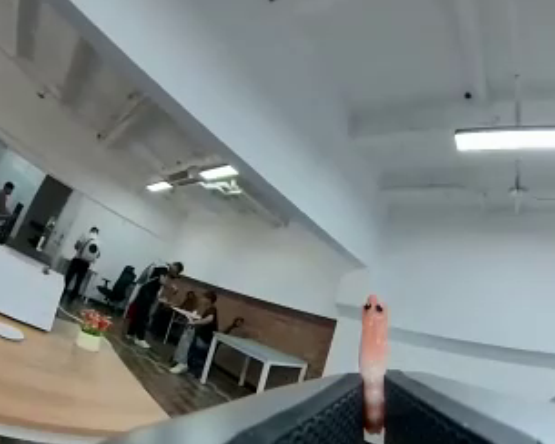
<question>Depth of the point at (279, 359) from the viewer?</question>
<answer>Approximately 10.7ft.</answer>
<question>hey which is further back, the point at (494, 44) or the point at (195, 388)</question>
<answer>The point at (195, 388) is further.</answer>
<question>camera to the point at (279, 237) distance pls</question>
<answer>The point at (279, 237) sits about 15.9ft away.</answer>
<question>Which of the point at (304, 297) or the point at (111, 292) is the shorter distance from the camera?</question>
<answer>That would be the point at (304, 297).</answer>
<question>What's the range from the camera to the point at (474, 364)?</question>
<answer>Roughly 6.9ft from the viewpoint.</answer>
